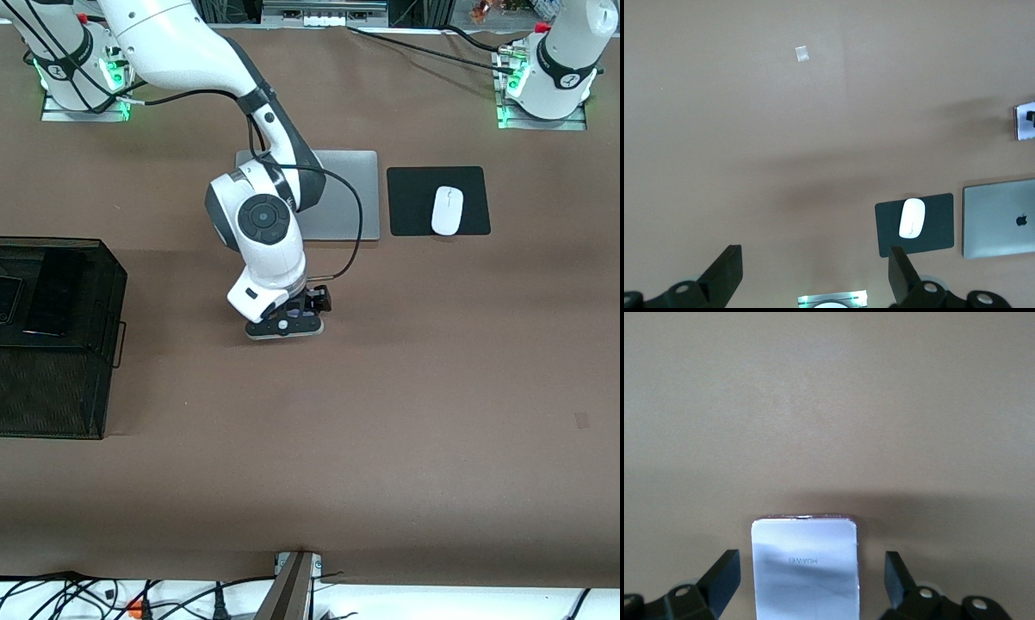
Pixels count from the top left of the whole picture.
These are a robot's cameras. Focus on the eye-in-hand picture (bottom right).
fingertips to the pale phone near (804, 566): 1.6 cm.
